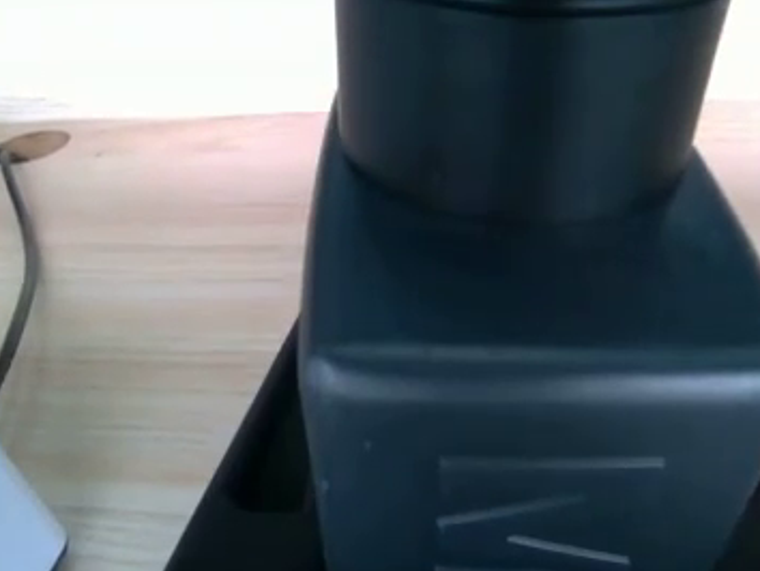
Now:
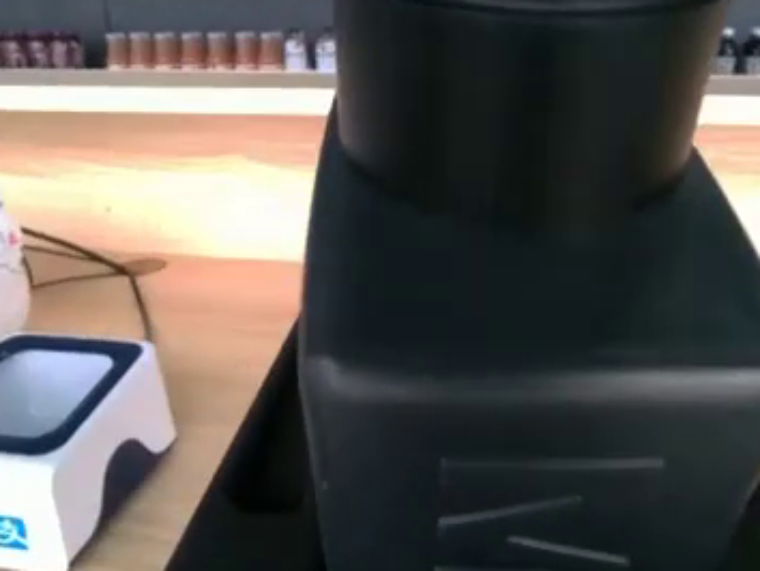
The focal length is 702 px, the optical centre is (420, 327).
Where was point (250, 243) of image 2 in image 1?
[196, 93]
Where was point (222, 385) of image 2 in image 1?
[160, 380]
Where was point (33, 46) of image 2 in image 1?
out of view
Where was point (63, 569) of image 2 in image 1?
out of view
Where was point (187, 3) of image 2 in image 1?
out of view
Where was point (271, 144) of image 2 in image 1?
out of view
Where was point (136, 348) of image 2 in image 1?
out of view
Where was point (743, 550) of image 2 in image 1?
on the gripper
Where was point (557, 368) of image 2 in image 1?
on the gripper
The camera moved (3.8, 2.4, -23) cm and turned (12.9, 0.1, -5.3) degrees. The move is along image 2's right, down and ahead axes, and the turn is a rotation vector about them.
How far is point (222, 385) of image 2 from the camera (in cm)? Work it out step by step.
Same point in image 1: (160, 380)
Lens distortion: small
With the camera's turn undone = (160, 380) rotated by (-12.9, -0.1, 5.3) degrees = (137, 518)
Shift in y = 518 - 385 = 133 px
Pixels from centre = 518 - 327 = 191 px
Depth = (focal length * move down - pixels from centre * move ahead) / shift = (702 * 2.4 - 191 * (-23)) / 133 = (1684.8 - (-4393)) / 133 = 6077.8 / 133 = 45.7 cm
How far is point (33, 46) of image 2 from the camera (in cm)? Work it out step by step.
Same point in image 1: out of view, so can't triangulate
Depth ≈ 166.1 cm
